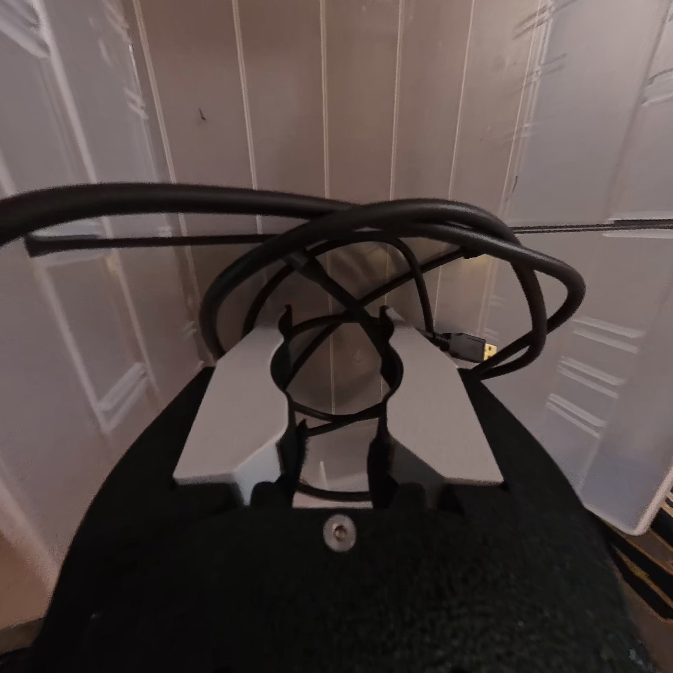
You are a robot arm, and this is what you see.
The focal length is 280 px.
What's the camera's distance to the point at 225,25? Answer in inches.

4.4 in, roughly.

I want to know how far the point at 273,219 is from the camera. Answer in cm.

Estimated at 14.0 cm.

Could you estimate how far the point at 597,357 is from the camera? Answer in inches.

I'd say 5.3 in.

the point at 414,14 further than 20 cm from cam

No

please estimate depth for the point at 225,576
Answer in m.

0.045 m from the camera.

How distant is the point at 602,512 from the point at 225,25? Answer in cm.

Around 27.8 cm.

